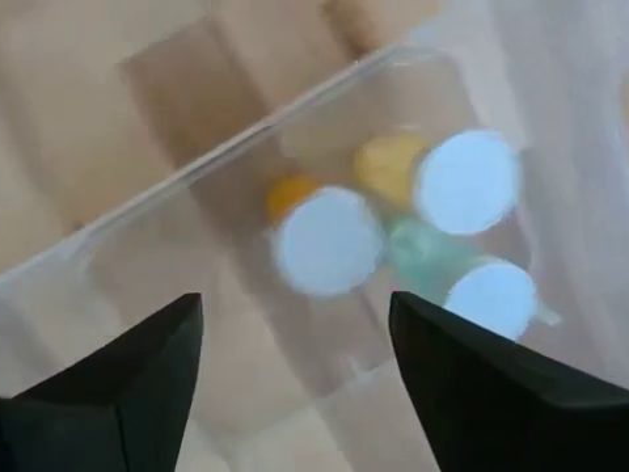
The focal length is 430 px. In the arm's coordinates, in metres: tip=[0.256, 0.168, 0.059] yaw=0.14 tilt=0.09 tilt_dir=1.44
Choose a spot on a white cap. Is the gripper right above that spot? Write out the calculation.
White cap: at (329, 240)
Spot straight below the gripper: (300, 302)
Offset right in the picture ≈ 0.007 m
Offset up in the picture ≈ 0.016 m
Picture right, in the arm's axes = (cos(yaw), sin(yaw)) = (cos(0.14), sin(0.14)) = (0.990, 0.140)
Picture up, in the arm's axes = (-sin(yaw), cos(yaw)) = (-0.140, 0.990)
Move = offset right × picture right + offset up × picture up = 0.007 × (0.990, 0.140) + 0.016 × (-0.140, 0.990) = (0.005, 0.017) m
Goal = tip + move = (0.256, 0.168) + (0.005, 0.017) = (0.261, 0.185) m
Distance to move = √(0.005² + 0.017²) = 0.018 m
Lined up (within 0.02 m)? 0.018 < 0.02, so yes
